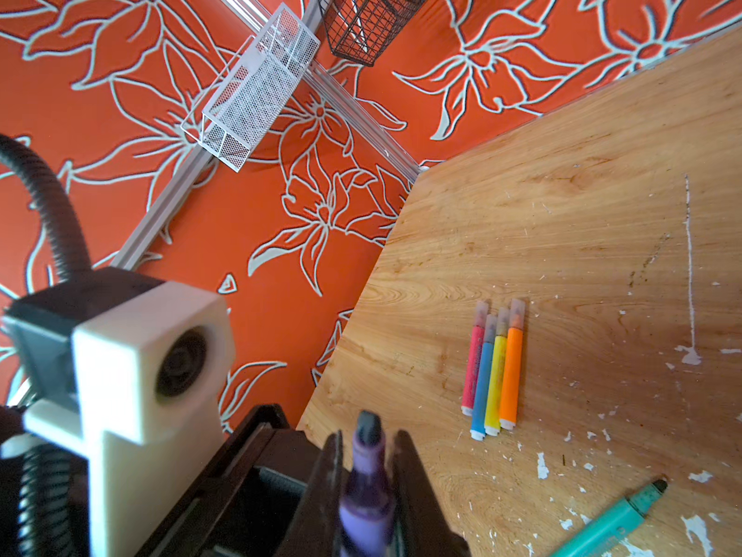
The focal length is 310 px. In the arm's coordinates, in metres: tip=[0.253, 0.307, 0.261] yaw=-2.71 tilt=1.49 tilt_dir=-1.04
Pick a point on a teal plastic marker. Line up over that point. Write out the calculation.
Teal plastic marker: pixel (618, 521)
Where the gripper would land: (365, 447)
Offset right in the picture: about -0.010 m (measured in the arm's xy plane; from this camera angle, the point appears right of the landing spot)
Offset up in the picture: about 0.034 m (measured in the arm's xy plane; from this camera angle, the point appears below the landing spot)
Picture right, in the arm's axes = (cos(yaw), sin(yaw)) = (cos(-2.71), sin(-2.71)) = (-0.908, -0.418)
Picture up, in the arm's axes = (-sin(yaw), cos(yaw)) = (0.418, -0.908)
Move = offset right * picture right + offset up * picture up = -0.010 * (-0.908, -0.418) + 0.034 * (0.418, -0.908) = (0.023, -0.027) m
Target = tip + move = (0.253, 0.307) + (0.023, -0.027) = (0.276, 0.280) m
Distance to move = sqrt(0.023^2 + (-0.027)^2) = 0.035 m
Lined up before moving (within 0.02 m)? 0.035 >= 0.02, so no
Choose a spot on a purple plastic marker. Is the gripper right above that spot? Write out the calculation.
Purple plastic marker: pixel (370, 506)
Where the gripper would land: (365, 447)
Offset right in the picture: about 0.016 m
Offset up in the picture: about -0.023 m
Picture right, in the arm's axes = (cos(yaw), sin(yaw)) = (cos(-2.71), sin(-2.71)) = (-0.908, -0.418)
Picture up, in the arm's axes = (-sin(yaw), cos(yaw)) = (0.418, -0.908)
Move = offset right * picture right + offset up * picture up = 0.016 * (-0.908, -0.418) + (-0.023) * (0.418, -0.908) = (-0.024, 0.014) m
Target = tip + move = (0.253, 0.307) + (-0.024, 0.014) = (0.229, 0.321) m
Distance to move = sqrt((-0.024)^2 + 0.014^2) = 0.028 m
Lined up (within 0.02 m)? 0.028 >= 0.02, so no
